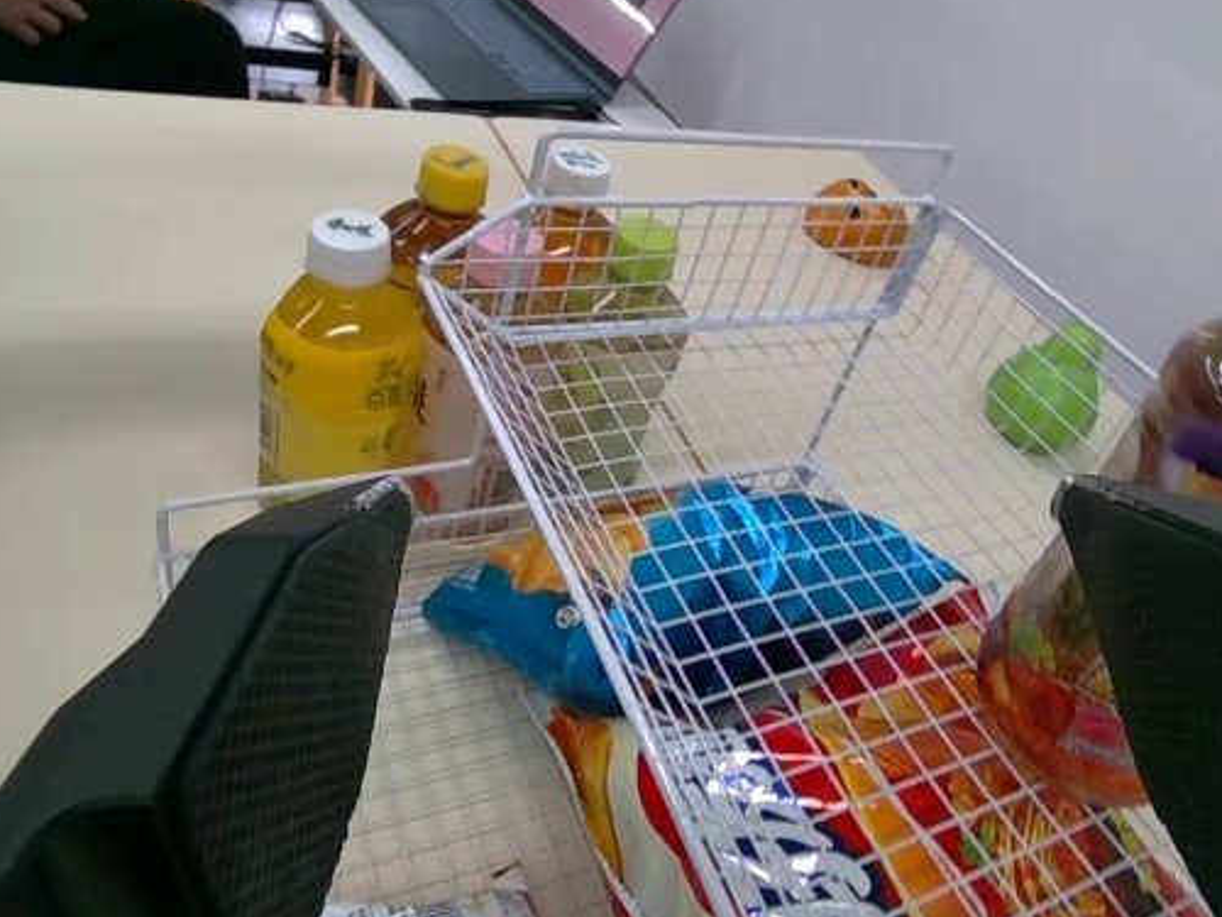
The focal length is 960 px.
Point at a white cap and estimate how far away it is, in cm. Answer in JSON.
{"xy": [348, 243], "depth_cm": 33.5}
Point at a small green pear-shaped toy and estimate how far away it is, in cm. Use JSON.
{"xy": [1042, 394], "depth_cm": 55.9}
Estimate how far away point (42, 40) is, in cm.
94.3
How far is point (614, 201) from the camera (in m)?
0.308
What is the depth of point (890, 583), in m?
0.356
